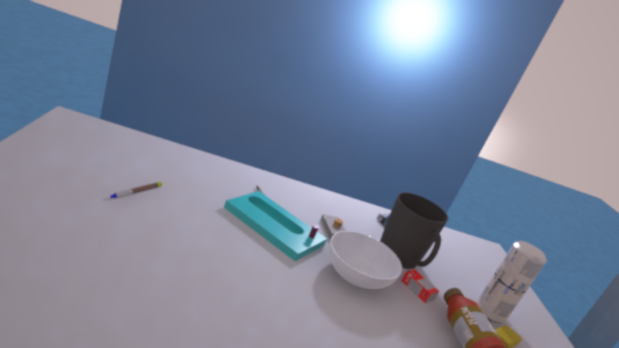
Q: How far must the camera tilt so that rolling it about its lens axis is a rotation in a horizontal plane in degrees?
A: 67
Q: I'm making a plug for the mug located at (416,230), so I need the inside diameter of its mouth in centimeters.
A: 9.0
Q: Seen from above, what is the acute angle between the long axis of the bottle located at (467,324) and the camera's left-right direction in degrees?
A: 81
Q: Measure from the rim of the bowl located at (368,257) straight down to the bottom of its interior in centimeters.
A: 3.7
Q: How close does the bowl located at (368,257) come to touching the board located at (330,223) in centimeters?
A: 3.7
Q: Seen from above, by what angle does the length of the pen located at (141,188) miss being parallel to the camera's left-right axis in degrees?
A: 58
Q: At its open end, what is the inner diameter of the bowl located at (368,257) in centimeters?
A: 11.6
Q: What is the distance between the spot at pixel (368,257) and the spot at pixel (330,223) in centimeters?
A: 9.9
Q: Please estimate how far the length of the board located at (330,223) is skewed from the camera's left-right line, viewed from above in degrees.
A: 75
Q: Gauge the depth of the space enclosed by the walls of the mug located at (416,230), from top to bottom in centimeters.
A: 10.2
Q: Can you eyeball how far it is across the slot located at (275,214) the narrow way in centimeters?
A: 3.0
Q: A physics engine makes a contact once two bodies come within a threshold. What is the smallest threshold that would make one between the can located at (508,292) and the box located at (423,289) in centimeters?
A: 8.2
